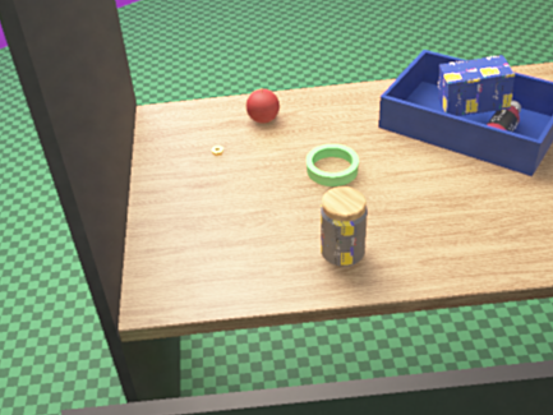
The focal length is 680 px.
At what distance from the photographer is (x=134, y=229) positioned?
118.2 centimetres

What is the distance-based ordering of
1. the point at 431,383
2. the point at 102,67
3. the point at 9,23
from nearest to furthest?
the point at 9,23 < the point at 431,383 < the point at 102,67

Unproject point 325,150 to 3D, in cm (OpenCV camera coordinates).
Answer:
(9.1, -10.9, 129.2)

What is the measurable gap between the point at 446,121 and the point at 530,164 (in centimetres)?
16.2

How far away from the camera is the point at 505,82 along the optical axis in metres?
1.265

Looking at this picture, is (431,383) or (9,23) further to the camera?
(431,383)

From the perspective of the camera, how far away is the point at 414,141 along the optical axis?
1331 mm

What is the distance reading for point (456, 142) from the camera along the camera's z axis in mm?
1284

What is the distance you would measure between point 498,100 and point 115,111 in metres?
0.705

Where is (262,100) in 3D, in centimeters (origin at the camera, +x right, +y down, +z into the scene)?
(-2.8, -21.4, 135.2)

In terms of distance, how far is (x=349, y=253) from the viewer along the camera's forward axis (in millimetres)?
1073

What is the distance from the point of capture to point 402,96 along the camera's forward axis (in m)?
1.406

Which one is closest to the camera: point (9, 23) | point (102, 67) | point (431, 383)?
point (9, 23)

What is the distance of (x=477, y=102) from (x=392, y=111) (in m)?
0.153

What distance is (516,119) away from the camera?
130.4 cm

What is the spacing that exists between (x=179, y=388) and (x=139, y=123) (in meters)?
0.718

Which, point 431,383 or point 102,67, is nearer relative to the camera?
point 431,383

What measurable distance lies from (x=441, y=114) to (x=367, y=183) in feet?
0.616

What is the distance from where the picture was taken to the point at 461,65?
129.3 centimetres

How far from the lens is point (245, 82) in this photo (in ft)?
9.341

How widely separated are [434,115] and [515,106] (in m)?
0.176

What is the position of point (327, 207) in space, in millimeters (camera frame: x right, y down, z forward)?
(76, 0, 1035)
